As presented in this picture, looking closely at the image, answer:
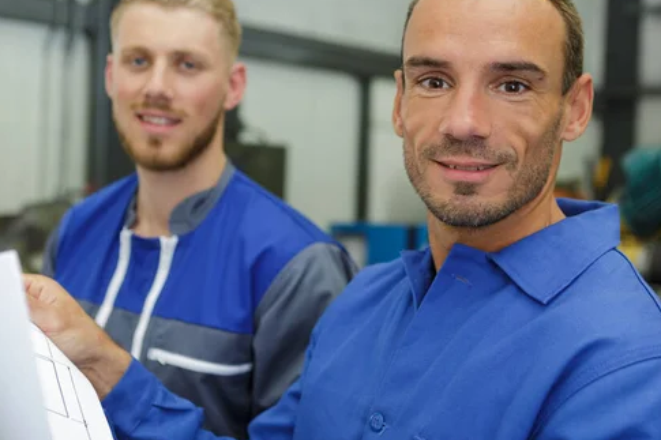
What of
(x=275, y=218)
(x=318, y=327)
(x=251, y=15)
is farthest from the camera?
(x=251, y=15)

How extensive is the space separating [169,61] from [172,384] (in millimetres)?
521

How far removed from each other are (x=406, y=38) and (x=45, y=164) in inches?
125

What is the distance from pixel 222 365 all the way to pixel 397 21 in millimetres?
4361

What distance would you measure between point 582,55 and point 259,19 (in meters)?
3.69

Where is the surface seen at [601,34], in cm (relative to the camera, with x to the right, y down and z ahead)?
(214, -147, 608)

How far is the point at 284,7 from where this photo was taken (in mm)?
4502

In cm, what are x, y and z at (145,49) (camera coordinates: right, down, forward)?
(-31, -28, 126)

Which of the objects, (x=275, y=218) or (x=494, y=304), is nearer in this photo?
(x=494, y=304)

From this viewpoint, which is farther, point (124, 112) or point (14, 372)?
point (124, 112)

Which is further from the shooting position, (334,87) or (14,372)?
(334,87)

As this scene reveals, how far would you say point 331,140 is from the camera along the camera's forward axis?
189 inches

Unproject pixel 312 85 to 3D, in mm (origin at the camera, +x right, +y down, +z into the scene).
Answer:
(-109, -826, 4682)

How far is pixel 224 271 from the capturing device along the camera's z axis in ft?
3.89

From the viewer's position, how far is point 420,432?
0.74m

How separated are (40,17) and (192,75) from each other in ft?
8.82

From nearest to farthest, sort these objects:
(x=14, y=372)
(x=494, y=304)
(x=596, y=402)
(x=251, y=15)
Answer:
(x=14, y=372) → (x=596, y=402) → (x=494, y=304) → (x=251, y=15)

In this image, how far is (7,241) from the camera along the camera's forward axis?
2.93 metres

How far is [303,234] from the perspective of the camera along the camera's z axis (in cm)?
122

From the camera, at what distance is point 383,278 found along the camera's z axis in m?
0.99

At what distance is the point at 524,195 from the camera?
79cm

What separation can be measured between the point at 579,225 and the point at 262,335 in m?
0.52

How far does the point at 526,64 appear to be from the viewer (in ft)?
2.51
